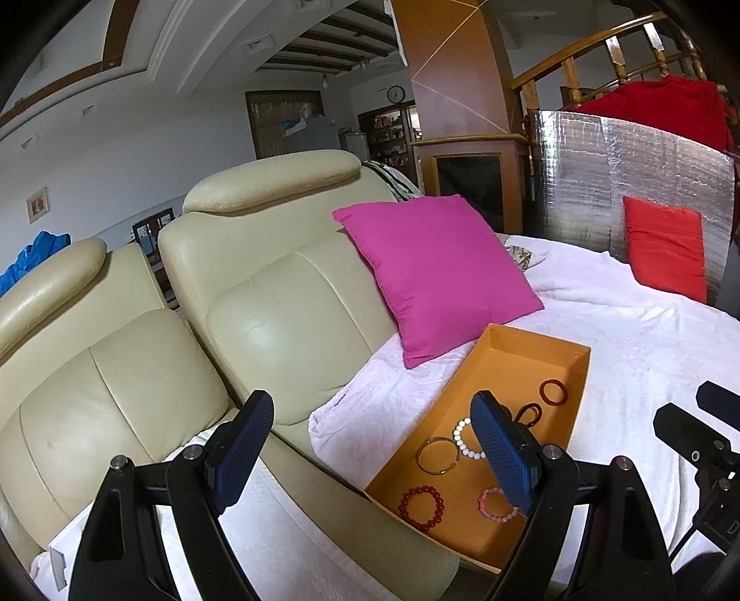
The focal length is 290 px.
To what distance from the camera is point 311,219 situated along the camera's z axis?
0.654 meters

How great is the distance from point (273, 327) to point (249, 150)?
4154mm

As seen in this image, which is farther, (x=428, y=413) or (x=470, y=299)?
(x=470, y=299)

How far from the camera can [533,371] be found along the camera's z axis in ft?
1.420

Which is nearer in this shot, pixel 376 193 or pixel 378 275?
pixel 378 275

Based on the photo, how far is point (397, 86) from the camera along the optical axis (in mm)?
3805

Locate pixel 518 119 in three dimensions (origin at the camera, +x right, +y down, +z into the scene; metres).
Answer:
(0.603, -0.802, 0.824)

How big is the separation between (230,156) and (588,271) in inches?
167.55

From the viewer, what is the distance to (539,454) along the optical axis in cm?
6.7

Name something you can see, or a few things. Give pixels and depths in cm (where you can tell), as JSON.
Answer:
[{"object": "dark red ring", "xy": [554, 392]}, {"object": "orange tray", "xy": [581, 375], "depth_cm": 35.5}, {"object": "gold bangle", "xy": [437, 456]}, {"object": "cream leather sofa", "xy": [278, 324], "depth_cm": 49.5}]

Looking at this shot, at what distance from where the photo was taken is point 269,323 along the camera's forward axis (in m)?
0.491

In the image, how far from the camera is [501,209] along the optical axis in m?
0.953

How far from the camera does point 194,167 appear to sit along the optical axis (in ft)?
9.374

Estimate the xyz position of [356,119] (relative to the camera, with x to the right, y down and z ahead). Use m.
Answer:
(-0.266, -4.015, 4.760)

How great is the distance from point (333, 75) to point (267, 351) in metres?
5.341

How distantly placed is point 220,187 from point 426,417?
0.600 metres

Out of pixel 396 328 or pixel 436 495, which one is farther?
pixel 396 328

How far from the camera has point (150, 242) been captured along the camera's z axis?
163.4cm
